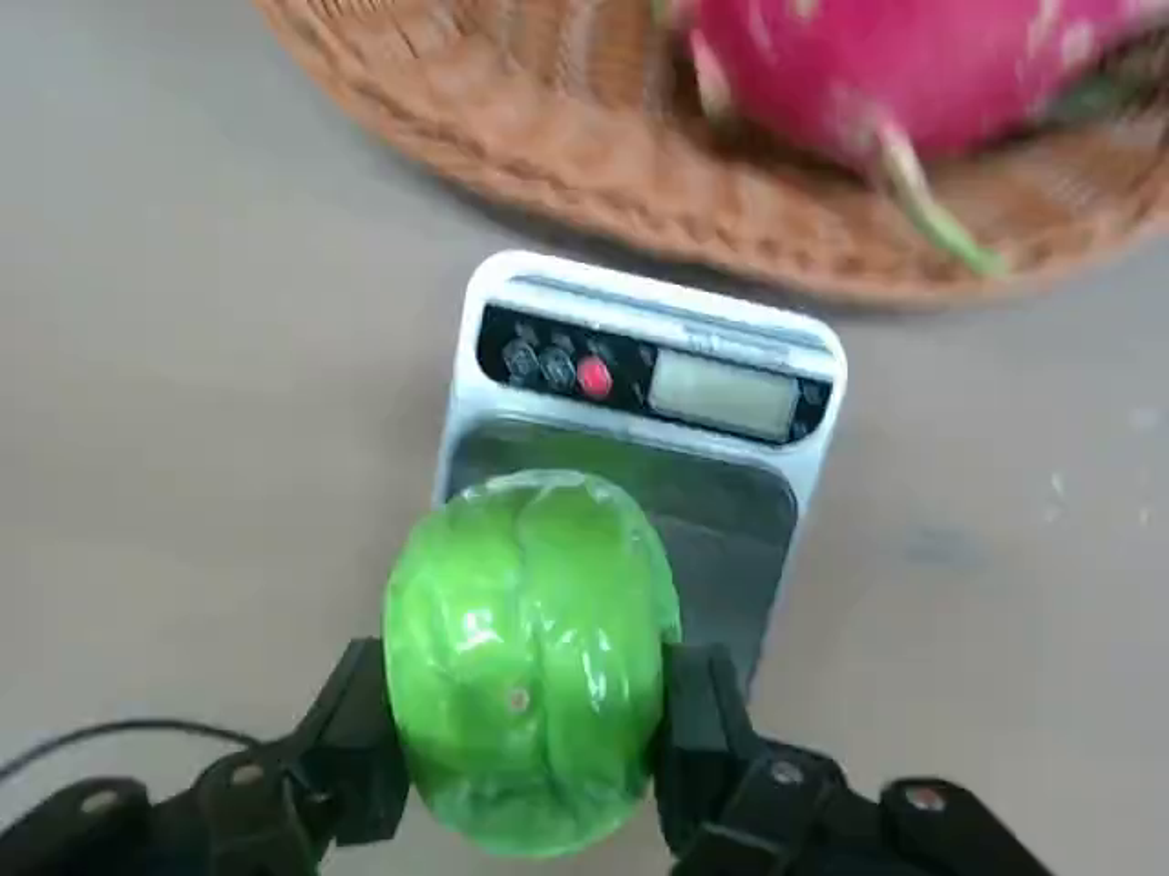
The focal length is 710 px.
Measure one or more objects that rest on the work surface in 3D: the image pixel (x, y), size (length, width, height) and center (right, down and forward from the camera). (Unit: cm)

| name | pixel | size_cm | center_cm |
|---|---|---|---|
| digital kitchen scale | [716, 415] | [14.7, 13.9, 2.5] | [1.7, 0.7, 28.6] |

